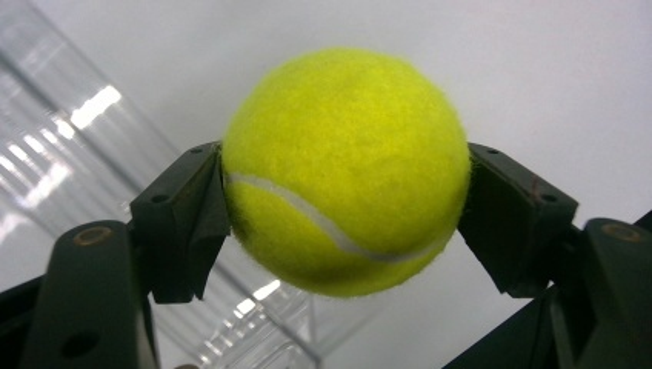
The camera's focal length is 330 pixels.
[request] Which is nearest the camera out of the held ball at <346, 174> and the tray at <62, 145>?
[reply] the held ball
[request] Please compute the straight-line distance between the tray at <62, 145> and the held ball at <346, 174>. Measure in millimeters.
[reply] 206 millimeters
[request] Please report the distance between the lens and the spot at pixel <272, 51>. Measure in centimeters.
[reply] 19.8 centimeters
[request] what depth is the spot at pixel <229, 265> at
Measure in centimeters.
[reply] 21.9 centimeters
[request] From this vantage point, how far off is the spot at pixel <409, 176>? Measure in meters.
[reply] 0.078 meters
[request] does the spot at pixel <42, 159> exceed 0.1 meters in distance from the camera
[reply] yes
